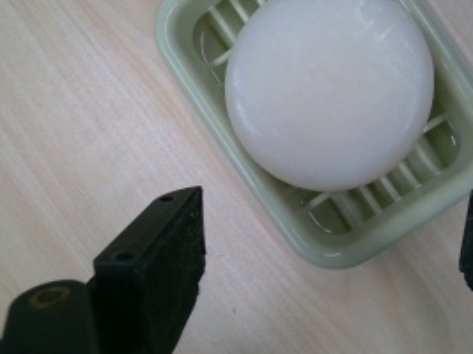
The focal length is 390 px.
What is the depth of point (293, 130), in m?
0.116
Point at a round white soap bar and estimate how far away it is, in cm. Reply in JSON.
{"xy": [328, 80], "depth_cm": 11.4}
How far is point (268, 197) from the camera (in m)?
0.138
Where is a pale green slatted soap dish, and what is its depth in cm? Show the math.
Location: (472, 115)
Endpoints: (224, 151), (435, 16)
Size in the image = sqrt((435 - 224)^2 + (151 - 16)^2) = 250 px
Actual size ≈ 8.6 cm
Depth = focal length * actual size / size in the image = 390 * 8.6 / 250 = 13.4 cm
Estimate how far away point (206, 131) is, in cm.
17.3
